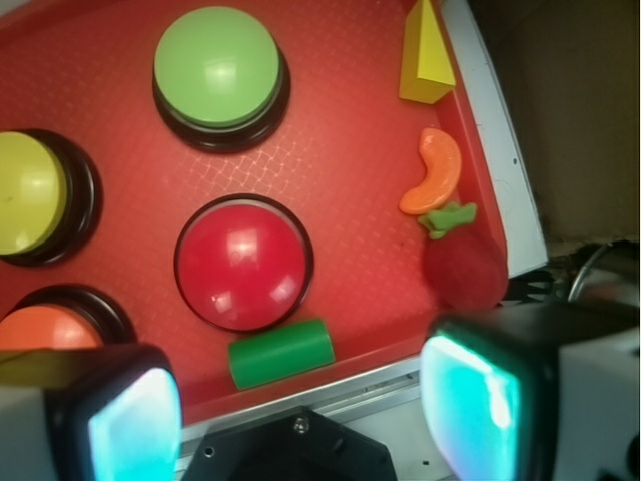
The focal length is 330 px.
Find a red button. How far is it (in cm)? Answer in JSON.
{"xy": [243, 251], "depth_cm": 17.8}
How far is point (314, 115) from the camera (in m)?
0.219
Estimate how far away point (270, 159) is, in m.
0.216
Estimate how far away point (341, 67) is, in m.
0.221
